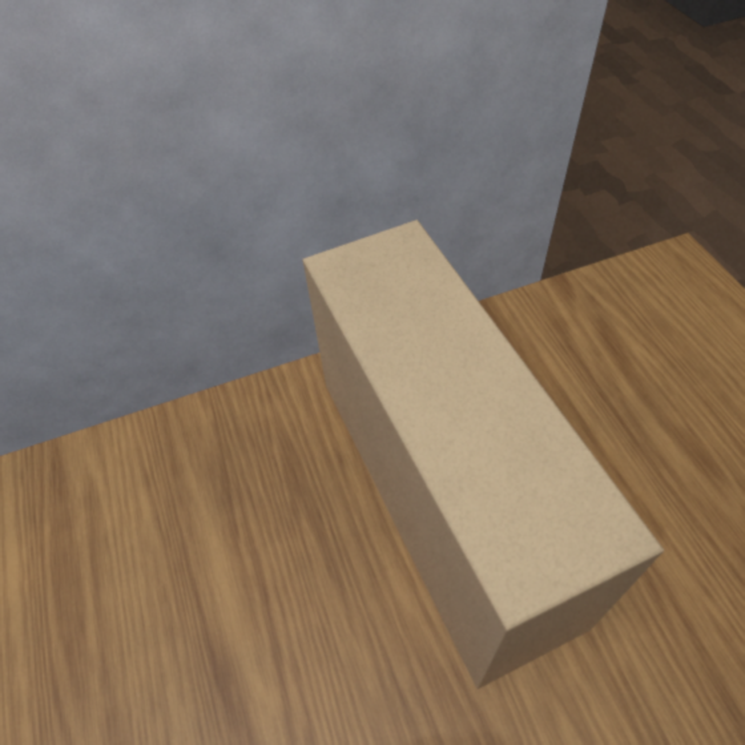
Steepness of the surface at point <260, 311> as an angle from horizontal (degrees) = 90
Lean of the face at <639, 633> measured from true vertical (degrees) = 90
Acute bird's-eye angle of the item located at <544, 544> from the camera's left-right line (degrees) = 66
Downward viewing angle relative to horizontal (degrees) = 54
